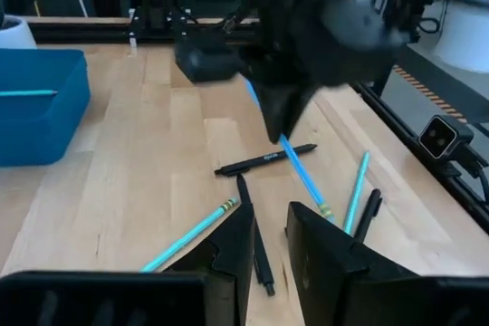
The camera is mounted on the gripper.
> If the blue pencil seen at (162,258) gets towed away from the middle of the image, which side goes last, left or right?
right
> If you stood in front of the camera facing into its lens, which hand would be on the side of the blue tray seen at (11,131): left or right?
right
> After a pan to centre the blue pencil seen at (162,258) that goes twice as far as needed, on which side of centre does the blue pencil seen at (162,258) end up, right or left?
right
